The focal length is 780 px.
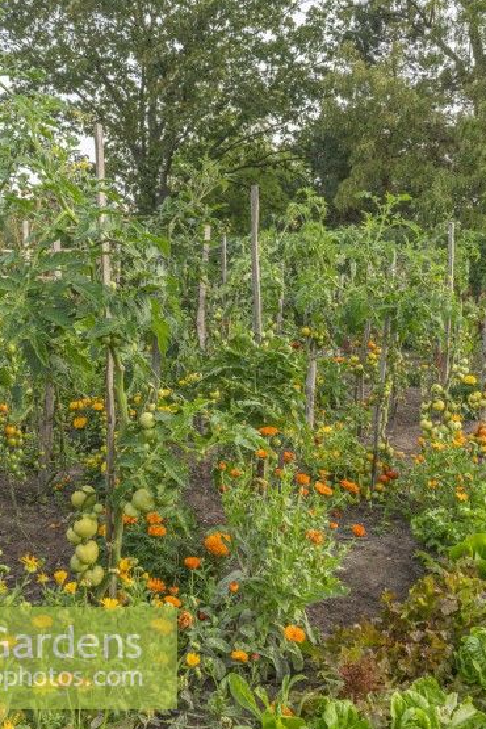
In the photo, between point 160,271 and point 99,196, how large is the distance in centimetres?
33

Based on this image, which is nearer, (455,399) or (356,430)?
(356,430)

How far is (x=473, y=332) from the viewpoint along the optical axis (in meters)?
7.81

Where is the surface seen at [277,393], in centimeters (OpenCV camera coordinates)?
(16, 13, 355)

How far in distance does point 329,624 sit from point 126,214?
166 centimetres

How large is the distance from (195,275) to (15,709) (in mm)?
3370

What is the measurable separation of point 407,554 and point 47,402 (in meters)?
1.90

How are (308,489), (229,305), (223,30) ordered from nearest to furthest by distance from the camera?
(308,489) → (229,305) → (223,30)

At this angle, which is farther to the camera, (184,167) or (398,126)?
(398,126)

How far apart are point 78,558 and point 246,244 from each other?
4.40 meters

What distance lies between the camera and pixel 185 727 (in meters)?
2.18

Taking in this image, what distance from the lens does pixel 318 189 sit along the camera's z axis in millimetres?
17529

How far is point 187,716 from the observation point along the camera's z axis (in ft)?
7.33

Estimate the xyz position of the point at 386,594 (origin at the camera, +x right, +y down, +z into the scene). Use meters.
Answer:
(0.53, 0.85, 2.89)

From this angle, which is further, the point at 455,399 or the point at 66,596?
the point at 455,399

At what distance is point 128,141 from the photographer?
53.5ft

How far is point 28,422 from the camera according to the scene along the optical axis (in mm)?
4445

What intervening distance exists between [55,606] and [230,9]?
584 inches

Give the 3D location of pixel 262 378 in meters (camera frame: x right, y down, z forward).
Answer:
(0.09, 0.07, 3.56)

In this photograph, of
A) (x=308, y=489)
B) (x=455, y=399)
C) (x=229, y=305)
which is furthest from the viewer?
(x=455, y=399)

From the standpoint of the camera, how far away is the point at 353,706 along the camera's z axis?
2.14 meters

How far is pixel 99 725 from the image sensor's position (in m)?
2.07

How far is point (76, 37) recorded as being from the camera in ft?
51.5
